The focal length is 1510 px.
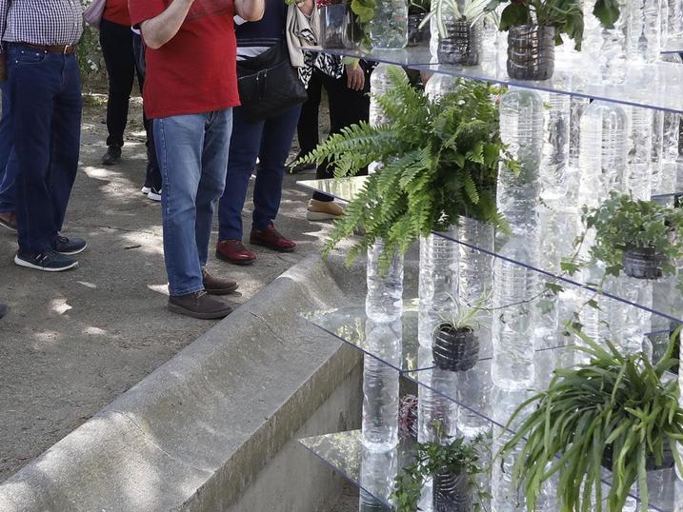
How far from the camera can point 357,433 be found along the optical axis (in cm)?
498

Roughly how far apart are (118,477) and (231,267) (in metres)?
3.41

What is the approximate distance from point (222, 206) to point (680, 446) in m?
5.32

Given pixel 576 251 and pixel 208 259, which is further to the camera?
pixel 208 259

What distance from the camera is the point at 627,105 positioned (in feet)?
11.3

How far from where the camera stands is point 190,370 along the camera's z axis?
19.8 feet

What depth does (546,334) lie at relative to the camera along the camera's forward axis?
4.19 m

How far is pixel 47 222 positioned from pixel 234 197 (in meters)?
1.07

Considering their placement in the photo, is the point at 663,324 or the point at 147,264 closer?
the point at 663,324

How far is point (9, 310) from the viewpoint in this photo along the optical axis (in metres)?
7.52

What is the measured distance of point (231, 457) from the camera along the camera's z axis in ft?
18.0

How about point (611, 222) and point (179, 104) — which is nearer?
point (611, 222)

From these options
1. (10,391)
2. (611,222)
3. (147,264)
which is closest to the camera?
(611,222)

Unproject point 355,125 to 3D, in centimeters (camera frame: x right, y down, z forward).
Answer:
(4, -38, 440)

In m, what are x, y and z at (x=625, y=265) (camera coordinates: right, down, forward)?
(0.67, 0.02, 3.62)

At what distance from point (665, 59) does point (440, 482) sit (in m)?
1.35

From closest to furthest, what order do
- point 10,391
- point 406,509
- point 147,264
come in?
point 406,509 < point 10,391 < point 147,264

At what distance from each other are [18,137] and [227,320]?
6.28ft

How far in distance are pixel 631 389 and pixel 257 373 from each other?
294cm

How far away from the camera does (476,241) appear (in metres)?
4.14

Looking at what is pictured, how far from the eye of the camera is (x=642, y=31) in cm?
394

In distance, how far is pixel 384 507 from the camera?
475 cm

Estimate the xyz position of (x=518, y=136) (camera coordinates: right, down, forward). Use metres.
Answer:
(0.48, -0.33, 4.16)
